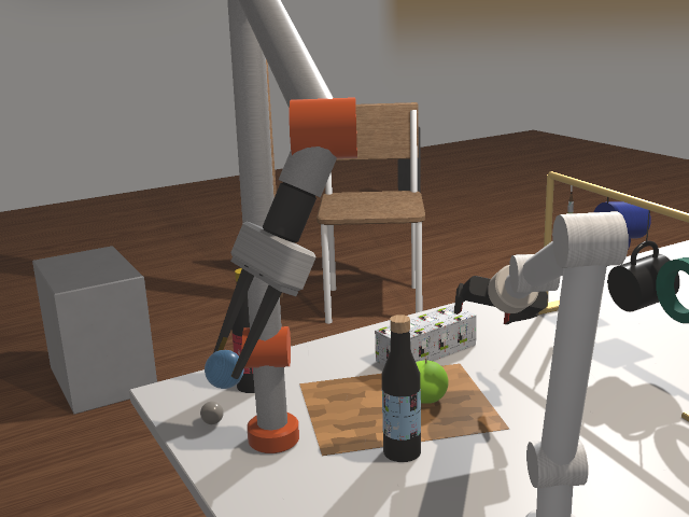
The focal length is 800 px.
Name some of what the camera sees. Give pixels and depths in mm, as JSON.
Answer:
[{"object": "mug", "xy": [637, 279], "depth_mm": 1447}, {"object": "ball", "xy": [211, 413], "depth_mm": 1368}, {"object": "box", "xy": [433, 335], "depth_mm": 1570}, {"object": "bottle", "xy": [401, 396], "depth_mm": 1220}]

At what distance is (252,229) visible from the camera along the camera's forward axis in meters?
0.888

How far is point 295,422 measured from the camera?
4.321 feet

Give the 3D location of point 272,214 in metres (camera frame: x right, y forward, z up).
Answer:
(-0.077, 0.861, 0.047)

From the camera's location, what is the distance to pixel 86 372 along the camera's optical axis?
8.856 ft

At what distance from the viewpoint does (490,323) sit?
1751 mm

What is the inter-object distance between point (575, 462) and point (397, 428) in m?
0.317

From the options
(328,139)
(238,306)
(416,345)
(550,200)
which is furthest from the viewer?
(550,200)

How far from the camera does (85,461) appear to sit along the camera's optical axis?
244.5 cm

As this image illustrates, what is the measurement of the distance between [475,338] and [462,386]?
180 millimetres

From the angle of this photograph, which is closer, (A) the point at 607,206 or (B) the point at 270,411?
(B) the point at 270,411

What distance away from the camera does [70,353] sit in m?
2.655

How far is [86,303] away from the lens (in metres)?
2.636

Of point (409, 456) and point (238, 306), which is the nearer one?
point (238, 306)

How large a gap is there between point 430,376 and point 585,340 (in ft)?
1.711

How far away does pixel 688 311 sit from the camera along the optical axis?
4.566ft

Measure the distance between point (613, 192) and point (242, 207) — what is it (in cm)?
73.8

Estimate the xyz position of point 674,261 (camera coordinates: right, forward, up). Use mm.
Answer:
(569, 1385, -5)
